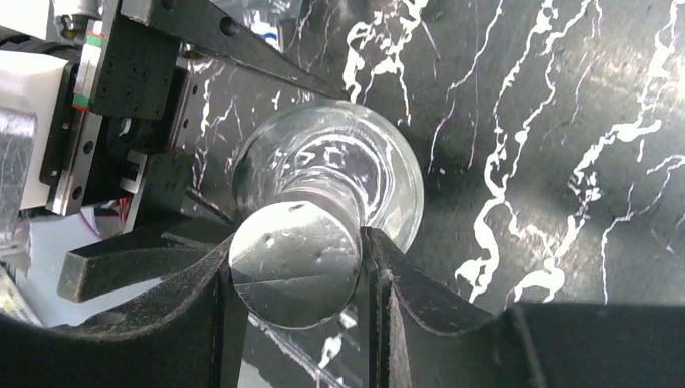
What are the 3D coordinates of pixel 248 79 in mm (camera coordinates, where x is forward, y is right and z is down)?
(413, -90, -110)

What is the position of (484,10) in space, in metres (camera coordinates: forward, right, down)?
(0.286, 0.093, -0.121)

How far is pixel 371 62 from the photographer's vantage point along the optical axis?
336mm

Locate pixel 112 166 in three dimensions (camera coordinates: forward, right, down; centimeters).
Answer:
(20.6, -11.1, -1.3)

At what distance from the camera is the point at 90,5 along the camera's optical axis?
298mm

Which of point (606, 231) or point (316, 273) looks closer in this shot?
point (316, 273)

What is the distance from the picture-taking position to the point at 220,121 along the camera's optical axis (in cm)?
44.1

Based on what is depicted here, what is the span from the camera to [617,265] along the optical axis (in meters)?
0.257

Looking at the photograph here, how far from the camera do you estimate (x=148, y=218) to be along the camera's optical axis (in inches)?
9.08

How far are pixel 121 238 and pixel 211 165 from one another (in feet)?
0.854

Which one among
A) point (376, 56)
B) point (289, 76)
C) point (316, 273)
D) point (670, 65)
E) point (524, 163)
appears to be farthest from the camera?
point (376, 56)

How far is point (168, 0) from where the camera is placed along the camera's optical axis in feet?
0.541

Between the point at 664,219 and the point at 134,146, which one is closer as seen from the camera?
the point at 134,146

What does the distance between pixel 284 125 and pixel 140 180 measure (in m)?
0.079

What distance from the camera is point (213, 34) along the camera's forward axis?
18.4 cm

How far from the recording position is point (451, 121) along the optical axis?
30.5cm

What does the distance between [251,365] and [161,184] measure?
182mm

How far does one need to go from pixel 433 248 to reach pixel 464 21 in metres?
0.160

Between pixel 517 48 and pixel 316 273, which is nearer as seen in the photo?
pixel 316 273

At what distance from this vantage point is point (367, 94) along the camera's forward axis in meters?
0.341

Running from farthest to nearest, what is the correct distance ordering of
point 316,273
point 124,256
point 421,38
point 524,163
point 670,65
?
point 421,38 → point 524,163 → point 670,65 → point 124,256 → point 316,273

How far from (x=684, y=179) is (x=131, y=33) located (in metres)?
0.281

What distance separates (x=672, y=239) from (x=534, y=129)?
0.095m
